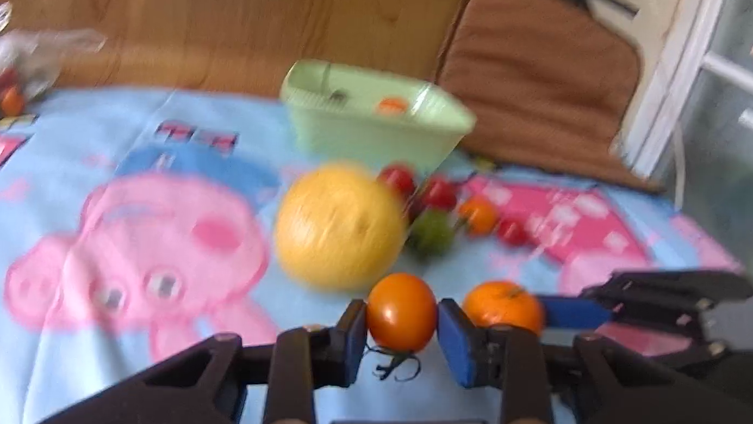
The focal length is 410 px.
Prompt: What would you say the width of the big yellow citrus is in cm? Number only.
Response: 6.4

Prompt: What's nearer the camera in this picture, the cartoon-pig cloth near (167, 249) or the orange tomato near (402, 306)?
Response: orange tomato

